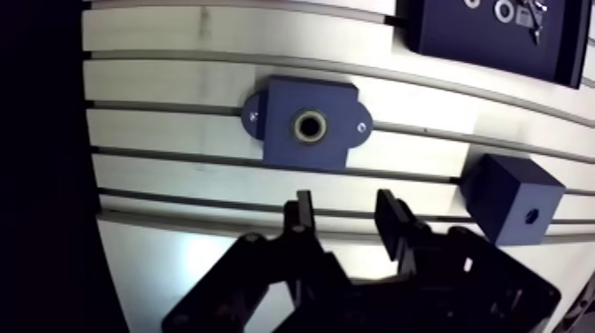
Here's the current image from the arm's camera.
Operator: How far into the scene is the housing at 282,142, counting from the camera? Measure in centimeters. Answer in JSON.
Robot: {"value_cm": 29.1}
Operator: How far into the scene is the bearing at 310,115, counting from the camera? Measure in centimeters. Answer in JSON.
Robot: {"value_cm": 27.9}
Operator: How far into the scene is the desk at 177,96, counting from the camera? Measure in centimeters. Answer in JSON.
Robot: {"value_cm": 29.6}
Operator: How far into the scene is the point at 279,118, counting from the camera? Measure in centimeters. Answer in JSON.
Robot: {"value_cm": 28.2}
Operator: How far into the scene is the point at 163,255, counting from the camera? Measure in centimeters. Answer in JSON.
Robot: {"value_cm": 36.5}
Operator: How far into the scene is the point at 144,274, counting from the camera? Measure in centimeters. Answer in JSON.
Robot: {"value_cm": 38.1}
